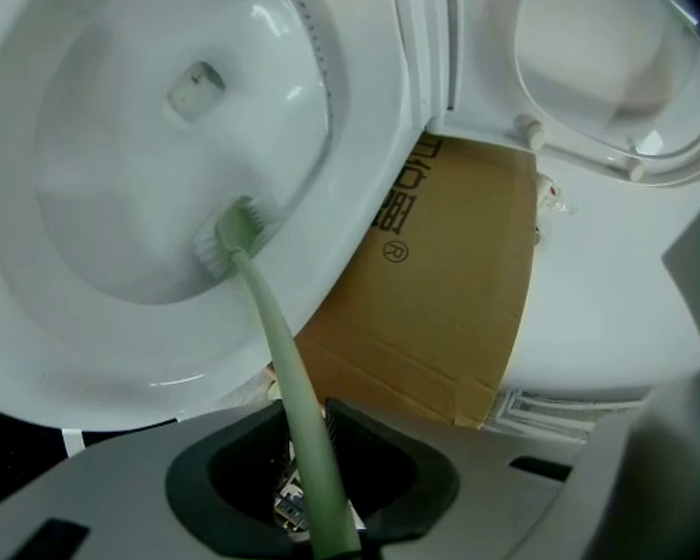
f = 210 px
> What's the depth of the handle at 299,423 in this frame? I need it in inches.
That's 3.4 inches.
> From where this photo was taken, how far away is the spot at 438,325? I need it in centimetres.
About 27.1 centimetres from the camera.
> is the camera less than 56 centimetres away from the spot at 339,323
yes
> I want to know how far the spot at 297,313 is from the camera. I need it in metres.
The camera is 0.219 metres from the spot at 297,313.
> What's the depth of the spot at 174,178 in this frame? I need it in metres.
About 0.225 metres.
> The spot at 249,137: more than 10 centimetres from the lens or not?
yes
